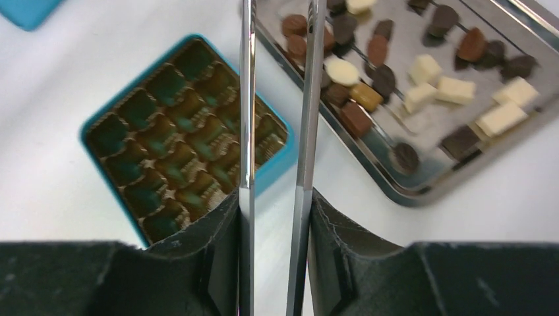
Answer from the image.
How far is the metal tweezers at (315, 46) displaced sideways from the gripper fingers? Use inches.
right 0.6 in
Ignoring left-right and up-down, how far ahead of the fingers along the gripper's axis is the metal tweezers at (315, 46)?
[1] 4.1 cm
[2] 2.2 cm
2
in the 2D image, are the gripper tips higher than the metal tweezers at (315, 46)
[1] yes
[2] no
2
